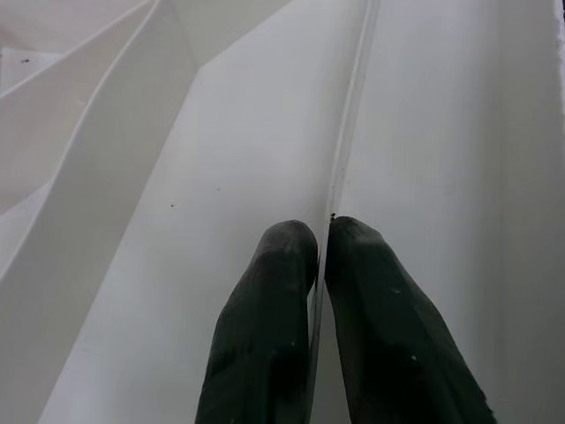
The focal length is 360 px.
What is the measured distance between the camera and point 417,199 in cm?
12.6

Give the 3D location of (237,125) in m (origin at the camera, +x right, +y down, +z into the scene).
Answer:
(-0.023, -0.039, 0.163)

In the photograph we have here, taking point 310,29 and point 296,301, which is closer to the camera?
point 296,301

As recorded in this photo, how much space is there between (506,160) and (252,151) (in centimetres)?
9.8

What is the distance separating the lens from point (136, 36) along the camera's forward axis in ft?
0.498

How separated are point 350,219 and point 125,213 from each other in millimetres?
99

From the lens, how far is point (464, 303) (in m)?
0.106

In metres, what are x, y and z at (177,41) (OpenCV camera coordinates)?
(-0.054, -0.082, 0.170)

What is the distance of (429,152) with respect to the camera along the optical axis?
13.5 centimetres

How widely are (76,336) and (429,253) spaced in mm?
126

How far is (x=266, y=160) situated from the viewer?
149 mm

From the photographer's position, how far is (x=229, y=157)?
0.154 meters

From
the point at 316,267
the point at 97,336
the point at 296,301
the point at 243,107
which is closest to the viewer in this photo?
the point at 296,301

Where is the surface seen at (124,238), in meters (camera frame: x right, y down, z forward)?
(-0.066, 0.011, 0.141)

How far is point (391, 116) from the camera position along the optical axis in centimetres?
14.5

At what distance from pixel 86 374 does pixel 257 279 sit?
0.087 meters

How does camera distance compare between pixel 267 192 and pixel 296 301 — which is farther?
pixel 267 192

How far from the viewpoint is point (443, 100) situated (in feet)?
0.477

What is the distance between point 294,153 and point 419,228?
0.190ft

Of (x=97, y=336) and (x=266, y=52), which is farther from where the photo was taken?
(x=266, y=52)

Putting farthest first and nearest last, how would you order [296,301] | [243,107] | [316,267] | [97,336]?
1. [243,107]
2. [97,336]
3. [316,267]
4. [296,301]

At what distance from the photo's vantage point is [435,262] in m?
0.114

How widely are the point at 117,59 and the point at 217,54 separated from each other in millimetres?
58
